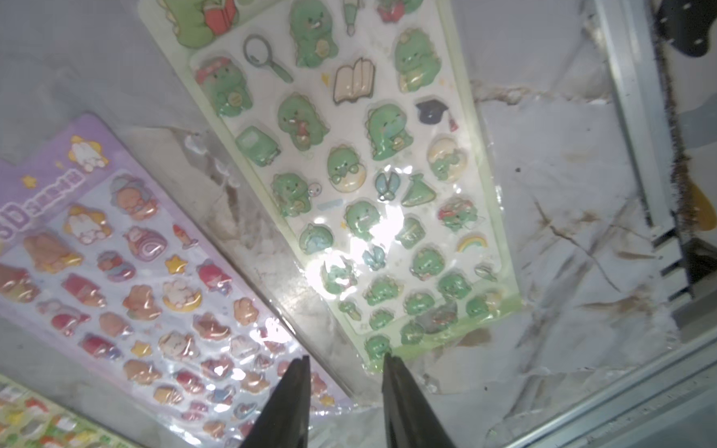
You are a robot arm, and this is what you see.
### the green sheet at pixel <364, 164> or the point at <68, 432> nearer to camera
green sheet at pixel <364, 164>

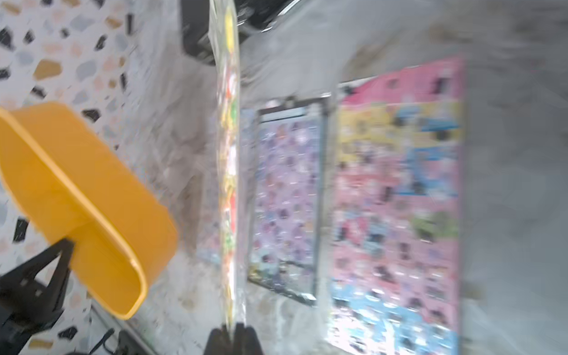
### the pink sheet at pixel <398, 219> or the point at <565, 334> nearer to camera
point at <565, 334>

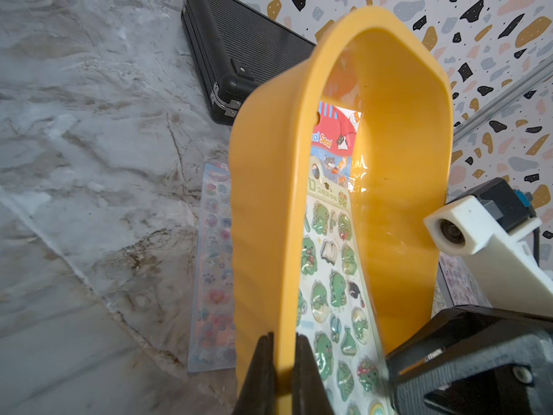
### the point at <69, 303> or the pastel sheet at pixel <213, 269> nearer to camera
point at <69, 303>

